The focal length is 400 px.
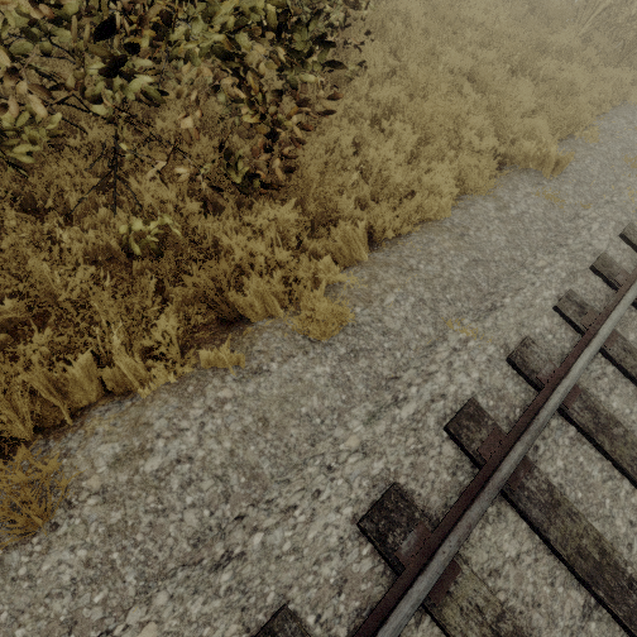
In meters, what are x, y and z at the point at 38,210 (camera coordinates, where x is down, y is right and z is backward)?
(-1.07, -2.77, -4.10)

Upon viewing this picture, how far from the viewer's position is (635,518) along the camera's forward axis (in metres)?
3.24

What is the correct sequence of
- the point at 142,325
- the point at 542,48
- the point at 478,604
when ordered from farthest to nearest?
the point at 542,48
the point at 142,325
the point at 478,604

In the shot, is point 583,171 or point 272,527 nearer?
point 272,527

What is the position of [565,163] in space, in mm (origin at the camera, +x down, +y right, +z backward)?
(-2225, 3561, -5721)

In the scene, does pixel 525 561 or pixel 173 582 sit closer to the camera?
pixel 173 582

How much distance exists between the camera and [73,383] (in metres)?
3.17

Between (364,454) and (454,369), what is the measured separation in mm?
1181

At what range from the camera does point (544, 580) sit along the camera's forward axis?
2818 millimetres

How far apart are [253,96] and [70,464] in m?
3.13

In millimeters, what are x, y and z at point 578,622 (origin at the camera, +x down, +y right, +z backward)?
(2107, 1803, -2743)

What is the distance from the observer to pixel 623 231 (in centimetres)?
525

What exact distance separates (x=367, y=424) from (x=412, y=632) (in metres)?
1.32

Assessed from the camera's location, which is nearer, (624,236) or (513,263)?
(513,263)

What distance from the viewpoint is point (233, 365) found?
3282mm

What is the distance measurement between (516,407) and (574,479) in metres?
0.71

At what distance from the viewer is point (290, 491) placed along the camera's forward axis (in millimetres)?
2800

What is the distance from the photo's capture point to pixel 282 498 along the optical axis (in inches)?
109

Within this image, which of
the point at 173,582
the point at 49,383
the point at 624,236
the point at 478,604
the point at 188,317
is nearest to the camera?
the point at 173,582

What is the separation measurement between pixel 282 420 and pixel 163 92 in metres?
2.79

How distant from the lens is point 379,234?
187 inches

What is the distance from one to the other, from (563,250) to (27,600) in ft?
19.0

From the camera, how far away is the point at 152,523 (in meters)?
2.56
